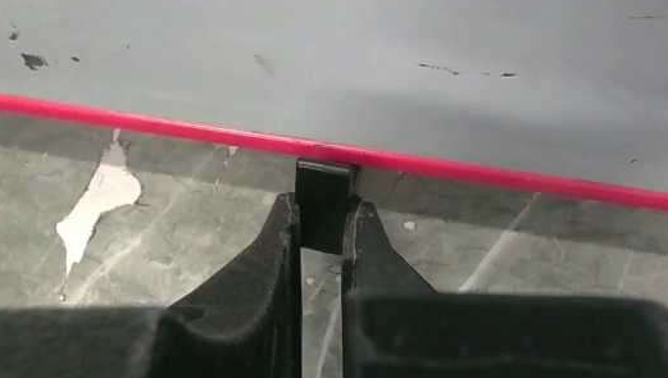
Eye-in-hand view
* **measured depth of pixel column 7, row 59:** 13.0cm
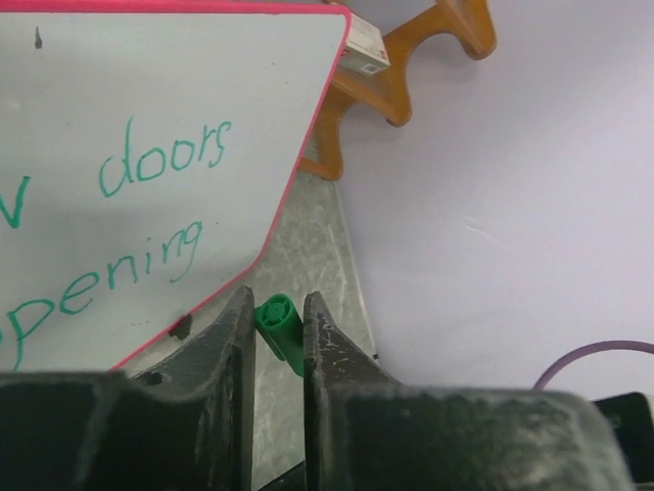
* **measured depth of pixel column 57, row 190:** 20.6cm
